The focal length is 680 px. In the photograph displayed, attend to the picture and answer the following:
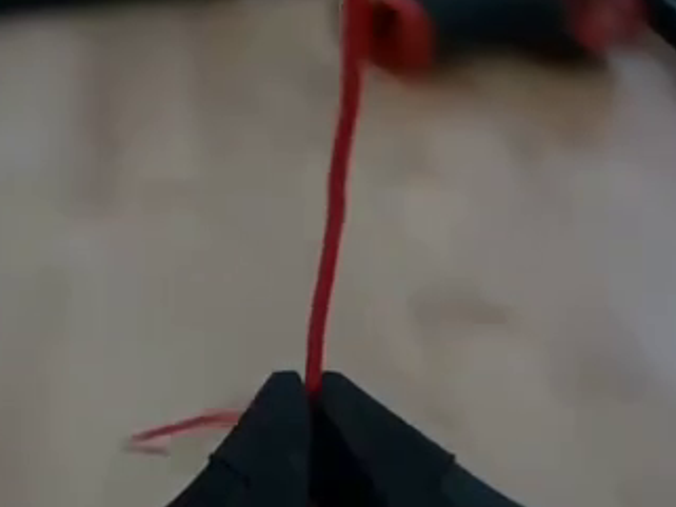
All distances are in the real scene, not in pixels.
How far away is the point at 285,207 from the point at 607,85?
0.700 feet

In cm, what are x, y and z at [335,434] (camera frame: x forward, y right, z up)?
(8.0, 0.0, -2.1)

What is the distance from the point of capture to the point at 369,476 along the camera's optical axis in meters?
0.07

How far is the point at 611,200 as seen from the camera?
1.150 feet

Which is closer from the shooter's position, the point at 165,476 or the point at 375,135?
the point at 165,476

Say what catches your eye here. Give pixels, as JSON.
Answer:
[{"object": "thin red cord", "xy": [333, 219]}]

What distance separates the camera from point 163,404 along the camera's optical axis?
257 mm

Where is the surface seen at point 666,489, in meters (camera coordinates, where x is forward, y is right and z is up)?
(0.242, 0.109, -0.080)

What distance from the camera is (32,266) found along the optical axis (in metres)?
0.31

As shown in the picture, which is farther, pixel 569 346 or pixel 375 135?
pixel 375 135

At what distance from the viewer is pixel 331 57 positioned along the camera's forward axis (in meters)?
0.45

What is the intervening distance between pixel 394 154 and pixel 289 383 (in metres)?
0.29

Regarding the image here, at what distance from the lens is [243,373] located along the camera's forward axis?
26.9cm

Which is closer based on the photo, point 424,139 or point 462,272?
point 462,272

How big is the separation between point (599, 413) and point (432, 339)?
66 millimetres

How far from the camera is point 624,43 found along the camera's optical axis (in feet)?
1.39

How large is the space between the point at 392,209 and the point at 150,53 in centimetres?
22.2

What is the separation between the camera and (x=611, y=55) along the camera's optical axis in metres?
0.45
